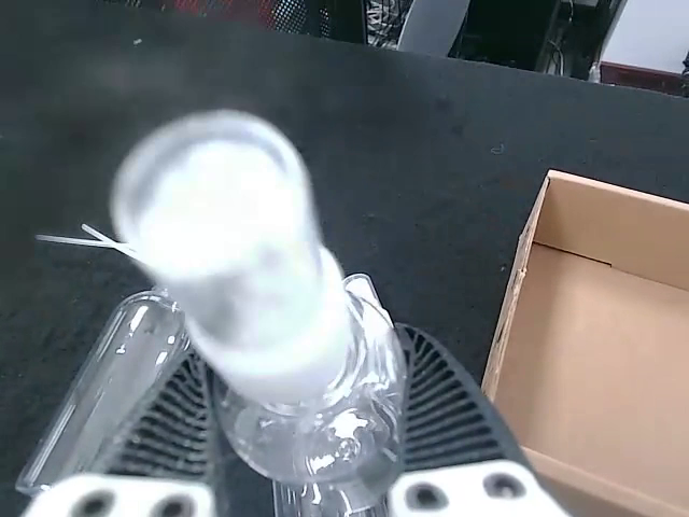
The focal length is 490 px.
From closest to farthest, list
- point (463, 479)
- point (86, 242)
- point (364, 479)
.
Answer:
1. point (463, 479)
2. point (364, 479)
3. point (86, 242)

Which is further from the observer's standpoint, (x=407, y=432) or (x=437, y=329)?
(x=437, y=329)

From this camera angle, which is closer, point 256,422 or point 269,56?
point 256,422

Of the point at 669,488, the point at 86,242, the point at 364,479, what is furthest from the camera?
the point at 86,242

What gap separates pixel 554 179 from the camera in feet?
0.776

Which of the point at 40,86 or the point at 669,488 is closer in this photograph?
the point at 669,488

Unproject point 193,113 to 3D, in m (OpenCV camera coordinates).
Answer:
(-0.100, -0.097, 0.339)

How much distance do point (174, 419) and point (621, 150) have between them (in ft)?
1.023

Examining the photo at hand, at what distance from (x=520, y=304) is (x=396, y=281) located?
0.063 metres

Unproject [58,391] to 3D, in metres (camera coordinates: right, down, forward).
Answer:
(-0.133, 0.066, 0.234)

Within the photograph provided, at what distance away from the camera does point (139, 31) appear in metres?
0.395

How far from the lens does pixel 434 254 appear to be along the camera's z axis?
26.4 cm

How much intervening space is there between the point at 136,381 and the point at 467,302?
0.159 m

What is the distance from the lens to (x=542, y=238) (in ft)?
0.864

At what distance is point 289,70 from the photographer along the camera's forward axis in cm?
36.0

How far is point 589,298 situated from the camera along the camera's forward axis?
24.9cm

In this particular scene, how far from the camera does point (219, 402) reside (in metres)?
0.103

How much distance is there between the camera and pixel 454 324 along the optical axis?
24.0cm

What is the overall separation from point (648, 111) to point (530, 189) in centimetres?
11.5

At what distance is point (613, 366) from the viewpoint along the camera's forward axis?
22.9 cm

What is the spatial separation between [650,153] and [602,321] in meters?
0.130

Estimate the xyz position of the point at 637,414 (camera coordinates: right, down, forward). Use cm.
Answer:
(13.3, 7.1, 21.7)

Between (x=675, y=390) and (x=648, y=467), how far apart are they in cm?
4.0
